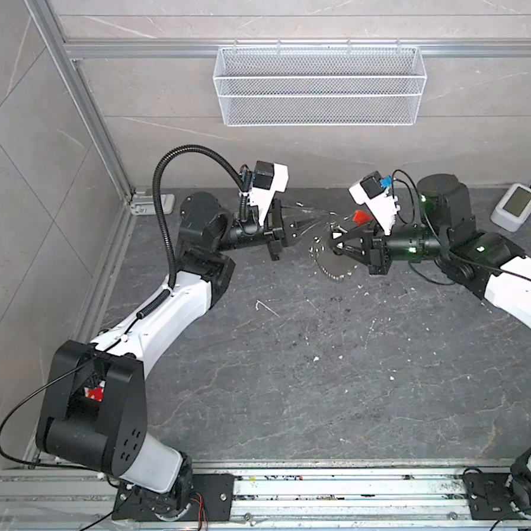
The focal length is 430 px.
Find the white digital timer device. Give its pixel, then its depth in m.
(511, 213), 1.124 m
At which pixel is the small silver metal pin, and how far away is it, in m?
(258, 301), 1.002 m
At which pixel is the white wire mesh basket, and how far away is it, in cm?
(250, 90), 96.3 cm
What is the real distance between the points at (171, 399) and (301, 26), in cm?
81.3
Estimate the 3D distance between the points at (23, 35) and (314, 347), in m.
0.857
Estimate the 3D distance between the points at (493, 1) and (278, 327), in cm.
82.1
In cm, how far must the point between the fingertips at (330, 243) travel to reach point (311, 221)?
5.5
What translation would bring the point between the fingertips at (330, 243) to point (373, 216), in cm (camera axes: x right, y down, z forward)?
6.0, -4.4, -7.2
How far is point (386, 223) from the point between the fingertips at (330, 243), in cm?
11.1
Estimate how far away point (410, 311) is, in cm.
98.7
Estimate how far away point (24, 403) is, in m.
0.406
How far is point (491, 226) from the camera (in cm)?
115.8
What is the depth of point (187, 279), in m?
0.609
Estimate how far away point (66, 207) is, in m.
0.978
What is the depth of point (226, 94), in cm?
89.9
